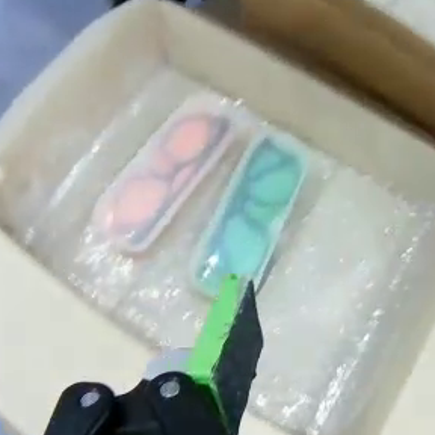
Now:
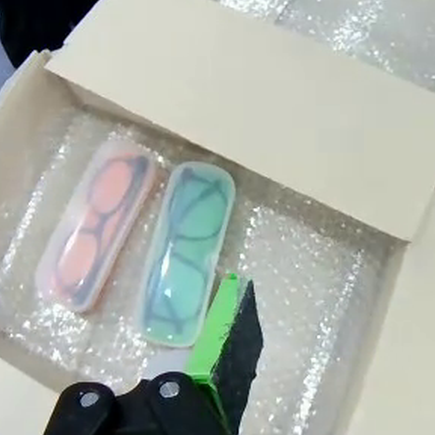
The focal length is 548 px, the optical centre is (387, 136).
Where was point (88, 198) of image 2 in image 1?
[163, 146]
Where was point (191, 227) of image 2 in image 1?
[261, 192]
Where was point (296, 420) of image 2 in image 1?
[329, 394]
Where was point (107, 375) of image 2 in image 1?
[146, 321]
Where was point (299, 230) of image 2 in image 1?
[364, 210]
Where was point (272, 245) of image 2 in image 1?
[336, 220]
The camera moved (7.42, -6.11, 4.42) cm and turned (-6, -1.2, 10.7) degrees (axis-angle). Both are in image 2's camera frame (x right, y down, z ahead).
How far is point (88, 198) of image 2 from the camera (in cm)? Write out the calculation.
Same point in image 1: (163, 146)
Lens distortion: too large to triangulate
Estimated depth ≈ 46.6 cm
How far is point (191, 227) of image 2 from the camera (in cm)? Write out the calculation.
Same point in image 1: (261, 192)
Lens distortion: too large to triangulate
Estimated depth ≈ 44.3 cm
